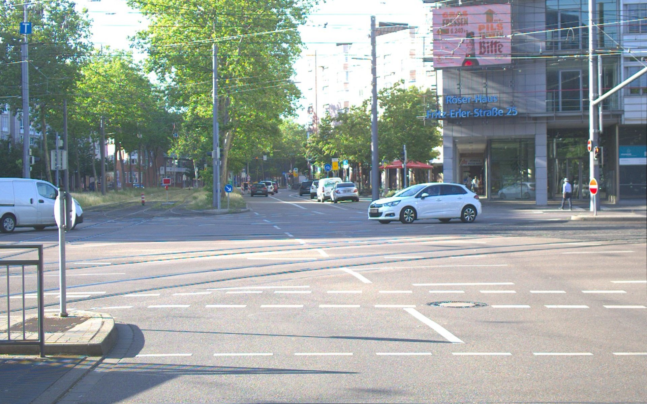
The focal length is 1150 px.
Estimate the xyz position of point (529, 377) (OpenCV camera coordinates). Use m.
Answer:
(1.66, 1.43, 9.21)

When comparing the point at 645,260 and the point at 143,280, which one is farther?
the point at 645,260

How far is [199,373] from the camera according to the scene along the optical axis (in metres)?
9.33

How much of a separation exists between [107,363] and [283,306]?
4.60 metres

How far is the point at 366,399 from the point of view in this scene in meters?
8.16

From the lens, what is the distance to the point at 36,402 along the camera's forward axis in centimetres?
818

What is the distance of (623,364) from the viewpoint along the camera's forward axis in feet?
32.0

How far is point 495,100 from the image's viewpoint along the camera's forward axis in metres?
62.3

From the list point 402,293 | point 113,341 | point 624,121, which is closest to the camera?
point 113,341

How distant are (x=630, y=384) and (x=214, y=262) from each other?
556 inches

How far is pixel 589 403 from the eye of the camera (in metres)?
8.13

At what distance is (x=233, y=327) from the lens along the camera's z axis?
12.4 m

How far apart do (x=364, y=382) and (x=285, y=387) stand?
618 mm

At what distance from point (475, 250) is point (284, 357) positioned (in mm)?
15352

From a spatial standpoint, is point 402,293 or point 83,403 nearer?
point 83,403

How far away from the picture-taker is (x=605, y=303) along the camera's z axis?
14.8m

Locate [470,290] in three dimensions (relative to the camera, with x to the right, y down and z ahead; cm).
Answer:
(212, 130, 1643)

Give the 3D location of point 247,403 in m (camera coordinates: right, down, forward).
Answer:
(-0.52, 1.44, 8.11)

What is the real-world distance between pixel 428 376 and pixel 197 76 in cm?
5834

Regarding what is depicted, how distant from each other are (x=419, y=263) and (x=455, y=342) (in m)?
10.2

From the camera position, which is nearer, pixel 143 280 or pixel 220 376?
pixel 220 376

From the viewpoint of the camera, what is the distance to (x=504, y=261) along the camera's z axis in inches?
849

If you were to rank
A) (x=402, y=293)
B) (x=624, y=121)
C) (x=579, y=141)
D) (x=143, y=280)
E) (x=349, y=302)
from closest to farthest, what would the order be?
(x=349, y=302) → (x=402, y=293) → (x=143, y=280) → (x=624, y=121) → (x=579, y=141)
